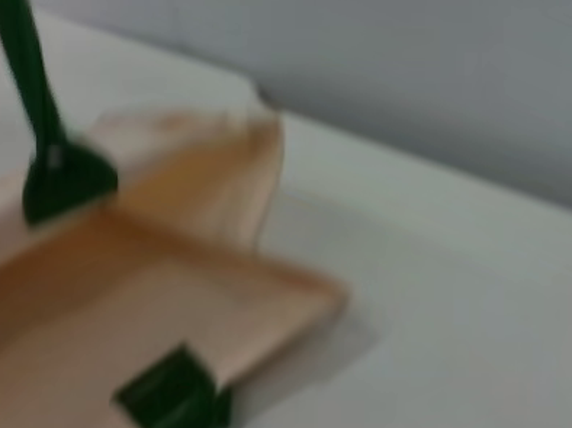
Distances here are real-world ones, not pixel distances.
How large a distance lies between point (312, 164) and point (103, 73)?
249mm

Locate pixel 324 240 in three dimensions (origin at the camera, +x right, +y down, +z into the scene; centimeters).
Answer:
(2.1, 1.4, 48.3)

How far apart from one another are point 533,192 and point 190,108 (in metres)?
0.251

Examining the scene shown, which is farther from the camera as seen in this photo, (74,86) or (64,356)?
(74,86)

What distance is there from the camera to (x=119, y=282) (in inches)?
18.44

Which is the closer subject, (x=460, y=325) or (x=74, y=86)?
(x=460, y=325)

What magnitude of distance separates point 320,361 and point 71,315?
0.134 meters

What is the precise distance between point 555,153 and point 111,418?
0.269 metres

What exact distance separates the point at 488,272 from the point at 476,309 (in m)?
0.028

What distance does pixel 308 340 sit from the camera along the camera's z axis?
422 mm

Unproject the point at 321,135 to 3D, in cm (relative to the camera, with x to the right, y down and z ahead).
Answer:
(2.3, -5.1, 57.2)

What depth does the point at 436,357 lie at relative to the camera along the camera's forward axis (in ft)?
1.316

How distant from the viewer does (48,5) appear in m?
0.827

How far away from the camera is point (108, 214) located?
1.715ft

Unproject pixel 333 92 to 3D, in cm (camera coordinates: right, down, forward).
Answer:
(3.2, -8.2, 58.9)

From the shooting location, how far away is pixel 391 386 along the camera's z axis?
392 mm

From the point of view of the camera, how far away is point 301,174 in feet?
1.772

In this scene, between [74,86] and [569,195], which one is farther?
[74,86]

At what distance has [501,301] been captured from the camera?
424 millimetres

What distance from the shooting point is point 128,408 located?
0.396 meters

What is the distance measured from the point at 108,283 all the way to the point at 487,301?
0.195m
